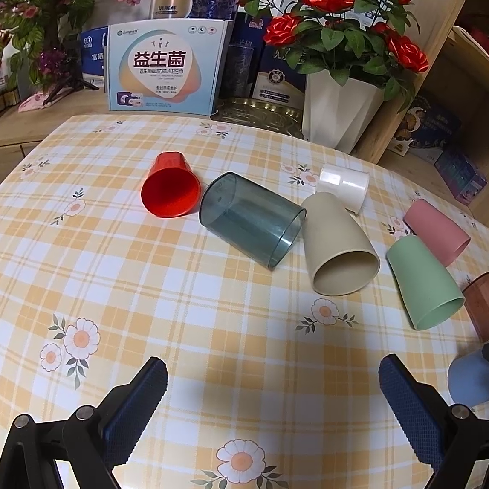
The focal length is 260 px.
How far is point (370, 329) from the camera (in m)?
0.268
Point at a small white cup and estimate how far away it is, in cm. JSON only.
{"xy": [348, 184], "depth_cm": 32.2}
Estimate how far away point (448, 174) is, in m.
0.646
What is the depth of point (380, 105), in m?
0.398
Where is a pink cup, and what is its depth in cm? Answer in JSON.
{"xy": [444, 238], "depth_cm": 32.7}
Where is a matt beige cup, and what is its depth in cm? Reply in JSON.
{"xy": [350, 265], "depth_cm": 28.8}
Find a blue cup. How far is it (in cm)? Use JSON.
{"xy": [475, 380], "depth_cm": 21.7}
